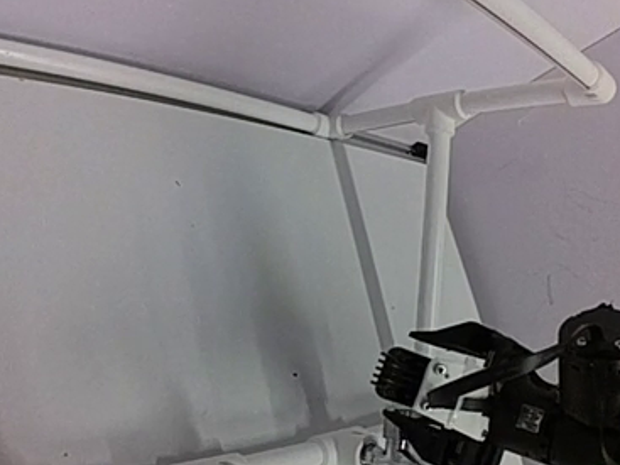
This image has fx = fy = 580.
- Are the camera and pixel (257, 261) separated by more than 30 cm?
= Yes
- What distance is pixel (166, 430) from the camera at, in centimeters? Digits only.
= 44.4
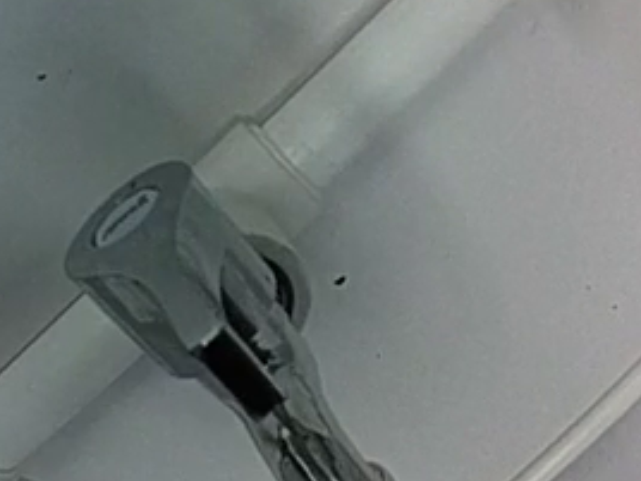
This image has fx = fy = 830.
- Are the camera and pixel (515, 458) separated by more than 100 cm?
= No
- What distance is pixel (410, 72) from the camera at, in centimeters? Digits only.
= 22.5
